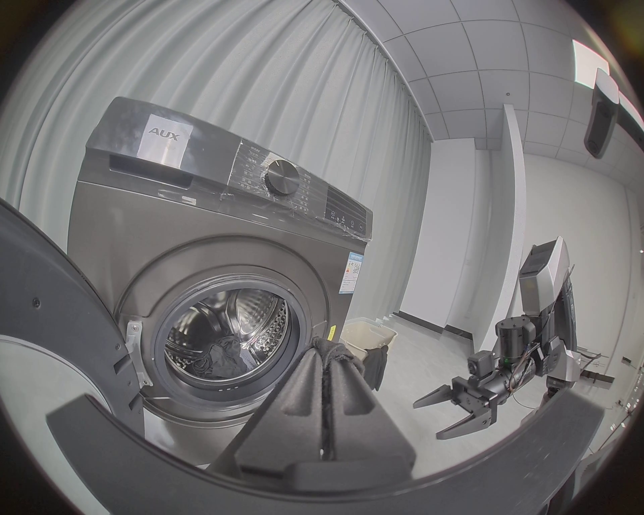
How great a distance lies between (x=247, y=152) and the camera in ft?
0.749

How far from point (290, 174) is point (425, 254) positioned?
8.276 ft

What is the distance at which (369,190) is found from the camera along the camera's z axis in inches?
51.81

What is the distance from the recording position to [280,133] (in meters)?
0.770

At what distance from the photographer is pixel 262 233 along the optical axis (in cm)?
27.4

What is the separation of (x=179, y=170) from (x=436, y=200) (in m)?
2.901

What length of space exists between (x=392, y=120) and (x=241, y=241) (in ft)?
6.457

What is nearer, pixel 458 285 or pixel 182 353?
pixel 182 353

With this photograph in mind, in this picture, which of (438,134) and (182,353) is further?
(438,134)

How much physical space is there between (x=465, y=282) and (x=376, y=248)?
5.195 ft

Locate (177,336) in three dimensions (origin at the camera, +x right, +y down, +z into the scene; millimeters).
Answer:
(-478, 264, 441)

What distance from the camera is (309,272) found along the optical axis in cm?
36.8

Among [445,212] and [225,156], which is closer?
[225,156]

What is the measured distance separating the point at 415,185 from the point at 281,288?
90.97 inches

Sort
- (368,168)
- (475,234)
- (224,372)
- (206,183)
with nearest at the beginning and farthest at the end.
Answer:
(206,183), (224,372), (368,168), (475,234)

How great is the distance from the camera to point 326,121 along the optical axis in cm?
91.9

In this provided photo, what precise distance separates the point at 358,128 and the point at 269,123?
28.54 inches

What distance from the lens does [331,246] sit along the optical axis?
1.262ft

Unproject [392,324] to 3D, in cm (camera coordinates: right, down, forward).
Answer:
(90.2, 85.7, 204.3)

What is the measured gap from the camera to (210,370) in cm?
37.9

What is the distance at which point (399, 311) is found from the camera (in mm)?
2390

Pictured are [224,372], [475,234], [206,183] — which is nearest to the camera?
[206,183]

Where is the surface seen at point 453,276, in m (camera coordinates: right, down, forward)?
(1.775, 0.262, 1.996)
